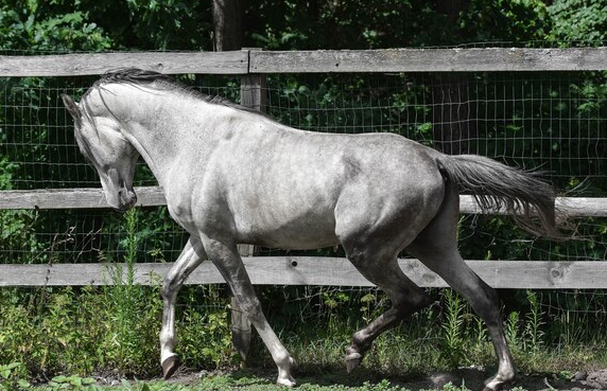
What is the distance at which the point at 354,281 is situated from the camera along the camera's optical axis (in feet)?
47.4

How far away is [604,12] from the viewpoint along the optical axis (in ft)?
63.0

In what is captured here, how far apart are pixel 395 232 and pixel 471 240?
412 cm

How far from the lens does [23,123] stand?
54.4 feet

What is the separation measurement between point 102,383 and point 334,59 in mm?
2879

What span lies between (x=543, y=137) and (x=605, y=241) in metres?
1.13

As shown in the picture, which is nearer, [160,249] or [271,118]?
[271,118]

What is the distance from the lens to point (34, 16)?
1800cm

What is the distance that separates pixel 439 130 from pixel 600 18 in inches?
120

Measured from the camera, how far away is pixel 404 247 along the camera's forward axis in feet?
41.9

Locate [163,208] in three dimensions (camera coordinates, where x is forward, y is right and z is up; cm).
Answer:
(1653, -116, -11)

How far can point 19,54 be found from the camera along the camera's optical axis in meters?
17.0

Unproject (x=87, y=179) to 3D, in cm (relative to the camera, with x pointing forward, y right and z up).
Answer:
(1731, -188, 14)

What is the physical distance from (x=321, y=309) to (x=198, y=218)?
137 inches

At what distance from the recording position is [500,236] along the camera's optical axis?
16.5 metres

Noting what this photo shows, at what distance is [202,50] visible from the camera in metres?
18.1

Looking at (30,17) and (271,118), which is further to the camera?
(30,17)

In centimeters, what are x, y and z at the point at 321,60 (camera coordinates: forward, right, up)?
(1449, 13, 98)

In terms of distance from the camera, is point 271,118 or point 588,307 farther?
point 588,307

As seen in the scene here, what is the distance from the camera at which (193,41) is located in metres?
18.0

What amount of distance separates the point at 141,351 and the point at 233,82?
9.62ft
